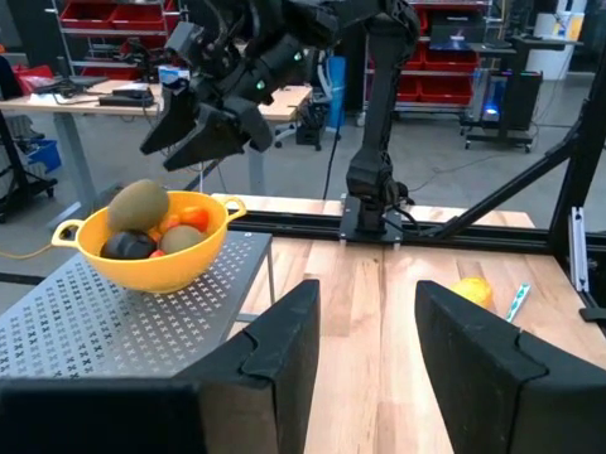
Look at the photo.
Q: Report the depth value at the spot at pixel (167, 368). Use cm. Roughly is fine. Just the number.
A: 36
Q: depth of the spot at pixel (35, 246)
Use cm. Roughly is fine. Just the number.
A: 251
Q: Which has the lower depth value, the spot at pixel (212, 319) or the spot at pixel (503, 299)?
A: spot at pixel (212, 319)
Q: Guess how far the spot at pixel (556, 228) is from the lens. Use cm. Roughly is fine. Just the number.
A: 74
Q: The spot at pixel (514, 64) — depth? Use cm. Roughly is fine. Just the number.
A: 346
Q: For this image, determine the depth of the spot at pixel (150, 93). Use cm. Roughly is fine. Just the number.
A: 230
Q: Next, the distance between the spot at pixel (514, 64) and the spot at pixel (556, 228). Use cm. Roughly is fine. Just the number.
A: 336
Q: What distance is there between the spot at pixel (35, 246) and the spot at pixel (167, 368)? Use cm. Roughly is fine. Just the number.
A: 260
